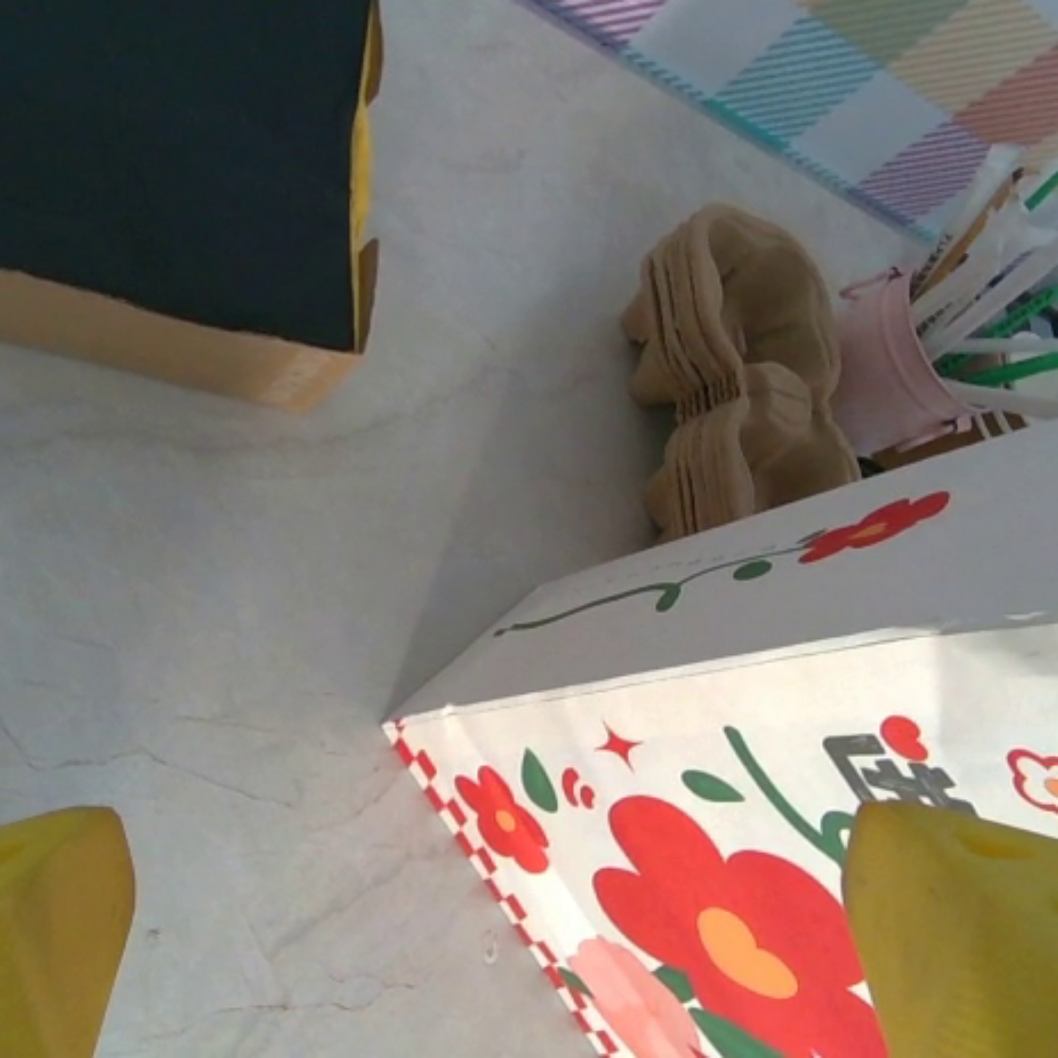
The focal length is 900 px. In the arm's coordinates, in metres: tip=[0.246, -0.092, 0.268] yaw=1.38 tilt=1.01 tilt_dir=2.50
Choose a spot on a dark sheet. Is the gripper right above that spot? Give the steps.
Dark sheet: at (129, 131)
Where the gripper would land: (32, 886)
Offset right in the image ≈ -0.021 m (as if seen from straight overhead; perspective puts the point's pixel right of the landing spot)
Offset up in the image ≈ 0.263 m
Image right, in the arm's axes = (cos(yaw), sin(yaw)) = (cos(1.38), sin(1.38)) = (0.190, 0.982)
Image up, in the arm's axes = (-sin(yaw), cos(yaw)) = (-0.982, 0.190)
Move = offset right × image right + offset up × image up = -0.021 × (0.190, 0.982) + 0.263 × (-0.982, 0.190) = (-0.262, 0.029) m
New position = tip + move = (0.246, -0.092) + (-0.262, 0.029) = (-0.016, -0.063) m
Distance to move = √((-0.262)² + 0.029²) = 0.264 m
Lined up (within 0.02 m)? 0.264 ≥ 0.02, so no
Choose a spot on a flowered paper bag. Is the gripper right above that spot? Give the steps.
Flowered paper bag: at (652, 755)
Where the gripper would land: (32, 886)
Offset right in the image ≈ 0.129 m
Offset up in the image ≈ 0.032 m
Image right, in the arm's axes = (cos(yaw), sin(yaw)) = (cos(1.38), sin(1.38)) = (0.190, 0.982)
Image up, in the arm's axes = (-sin(yaw), cos(yaw)) = (-0.982, 0.190)
Move = offset right × image right + offset up × image up = 0.129 × (0.190, 0.982) + 0.032 × (-0.982, 0.190) = (-0.007, 0.133) m
New position = tip + move = (0.246, -0.092) + (-0.007, 0.133) = (0.239, 0.041) m
Distance to move = √((-0.007)² + 0.133²) = 0.133 m
Lined up (within 0.02 m)? 0.133 ≥ 0.02, so no
